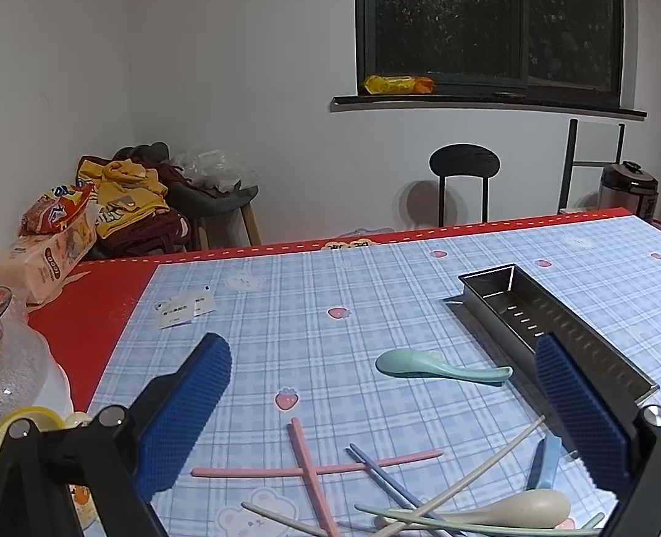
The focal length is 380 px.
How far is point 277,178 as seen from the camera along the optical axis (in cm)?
135.9

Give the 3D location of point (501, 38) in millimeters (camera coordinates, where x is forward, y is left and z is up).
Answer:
(1264, -696, 963)

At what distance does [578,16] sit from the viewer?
47.64 inches

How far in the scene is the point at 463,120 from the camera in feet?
4.310

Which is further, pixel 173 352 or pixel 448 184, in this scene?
pixel 448 184

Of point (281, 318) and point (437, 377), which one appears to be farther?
point (281, 318)

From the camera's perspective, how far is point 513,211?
1.528m

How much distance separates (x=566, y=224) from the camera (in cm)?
68.9

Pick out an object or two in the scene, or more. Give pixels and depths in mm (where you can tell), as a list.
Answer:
- blue spoon (539,478): 254 mm
- long steel drainer tray (545,323): 438 mm
- tissue pack (45,261)
- beige spoon (514,510): 219 mm
- green spoon (434,368): 392 mm

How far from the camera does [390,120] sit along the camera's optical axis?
1297 millimetres

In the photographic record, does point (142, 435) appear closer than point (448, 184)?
Yes

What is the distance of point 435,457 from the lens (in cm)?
30.5

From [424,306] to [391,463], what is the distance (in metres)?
0.249

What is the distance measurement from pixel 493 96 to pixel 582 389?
5.016 ft

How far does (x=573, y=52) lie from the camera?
130.7 cm

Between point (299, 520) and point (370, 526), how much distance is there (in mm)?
57

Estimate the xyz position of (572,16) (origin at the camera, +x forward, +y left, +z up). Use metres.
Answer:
(1.208, -1.090, 1.162)

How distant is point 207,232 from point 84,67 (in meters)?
0.718
